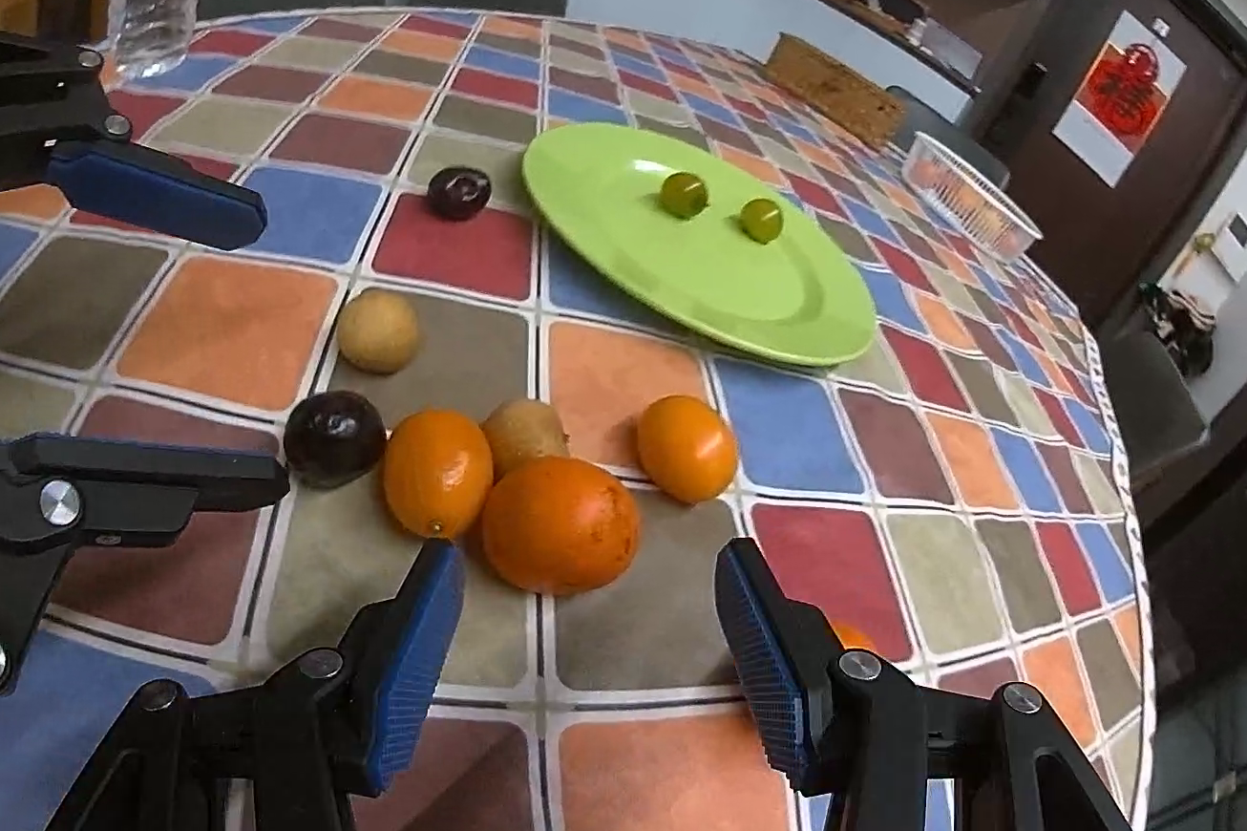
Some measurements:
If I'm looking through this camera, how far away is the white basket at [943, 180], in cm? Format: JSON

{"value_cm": 71.0}

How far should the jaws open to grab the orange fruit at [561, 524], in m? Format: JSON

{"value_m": 0.039}

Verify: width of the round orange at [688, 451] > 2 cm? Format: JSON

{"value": true}

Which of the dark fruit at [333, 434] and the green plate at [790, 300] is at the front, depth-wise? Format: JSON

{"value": "dark fruit"}

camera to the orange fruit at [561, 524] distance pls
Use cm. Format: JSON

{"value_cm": 13.7}

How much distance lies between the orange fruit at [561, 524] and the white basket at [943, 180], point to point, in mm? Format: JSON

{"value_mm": 848}

